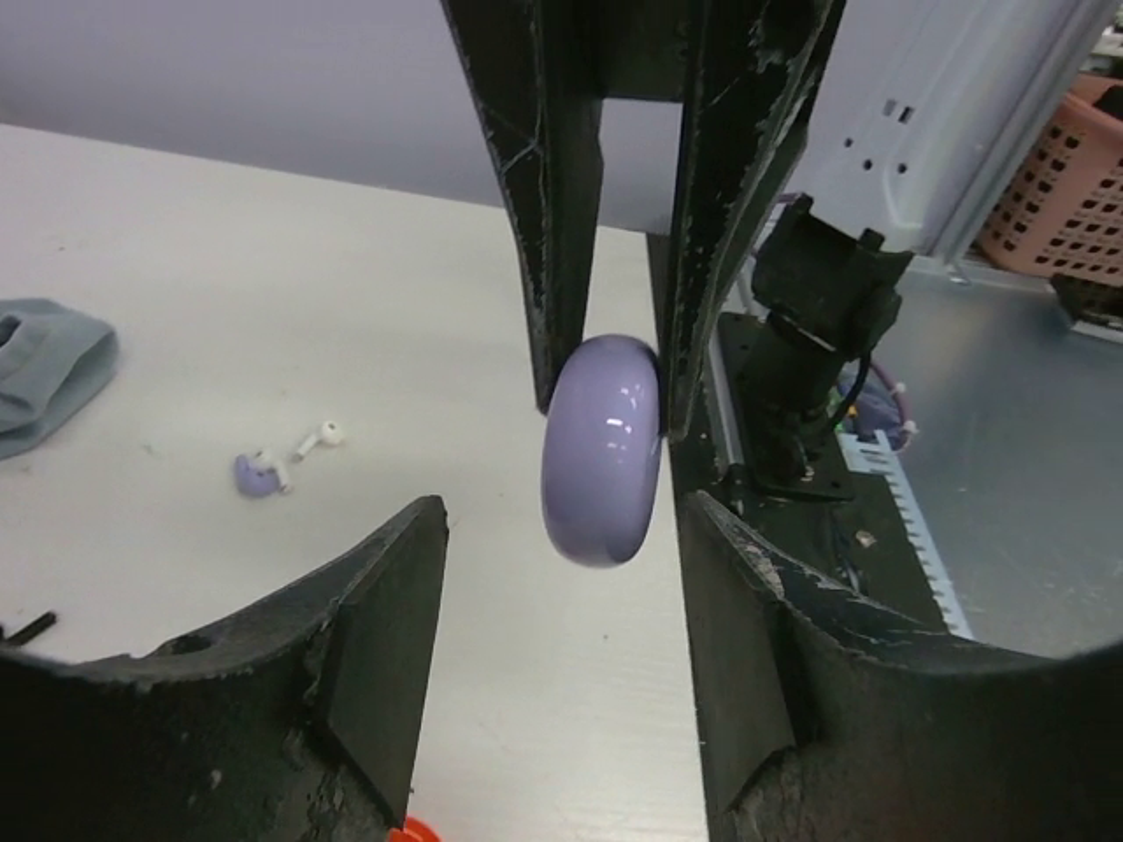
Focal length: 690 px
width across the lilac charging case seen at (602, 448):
2.3 cm.
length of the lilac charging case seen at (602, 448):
4.5 cm.
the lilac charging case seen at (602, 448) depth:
12.7 cm.
